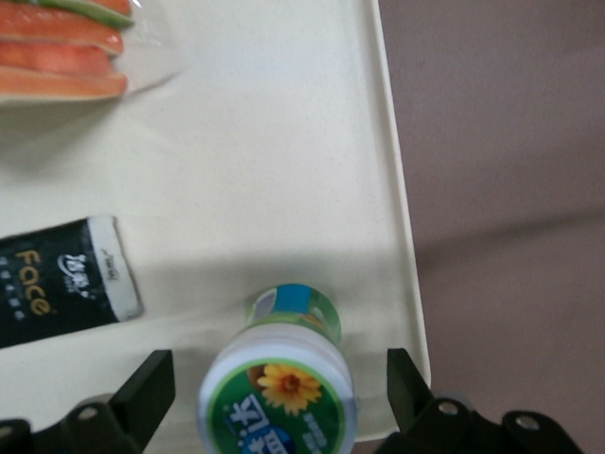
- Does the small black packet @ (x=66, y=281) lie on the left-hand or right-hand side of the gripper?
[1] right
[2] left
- 2
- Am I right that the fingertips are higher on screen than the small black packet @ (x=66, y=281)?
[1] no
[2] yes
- 1
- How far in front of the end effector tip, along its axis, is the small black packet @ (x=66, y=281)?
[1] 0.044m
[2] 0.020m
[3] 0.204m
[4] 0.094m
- 2
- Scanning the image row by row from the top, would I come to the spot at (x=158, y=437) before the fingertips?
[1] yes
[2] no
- 2
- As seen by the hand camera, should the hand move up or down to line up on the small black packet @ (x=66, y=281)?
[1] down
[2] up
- 2
